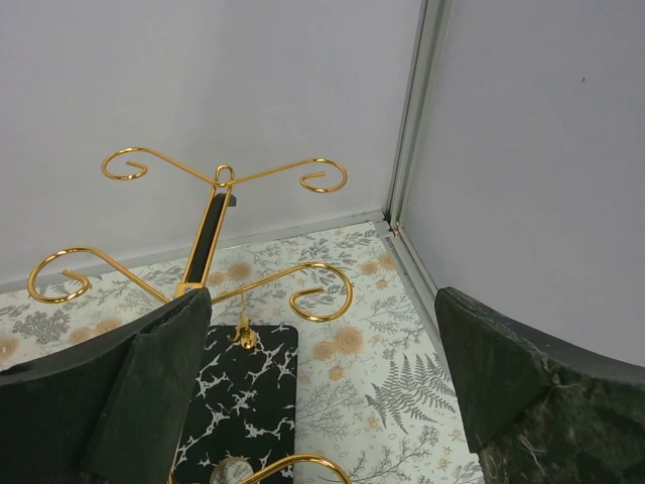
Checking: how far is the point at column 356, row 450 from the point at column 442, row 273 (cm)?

32.5

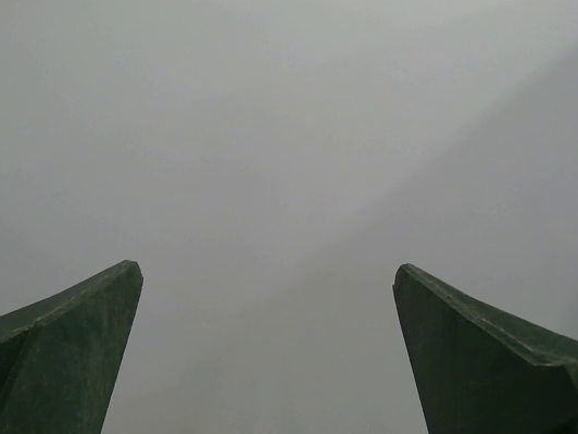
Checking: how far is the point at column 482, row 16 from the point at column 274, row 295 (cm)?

43.0

